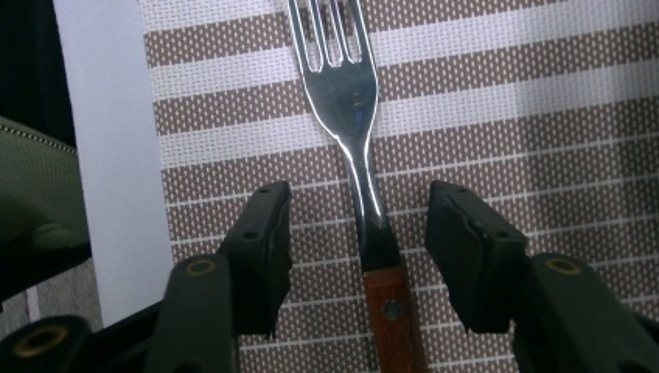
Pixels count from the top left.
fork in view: yes
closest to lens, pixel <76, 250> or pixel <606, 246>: pixel <606, 246>
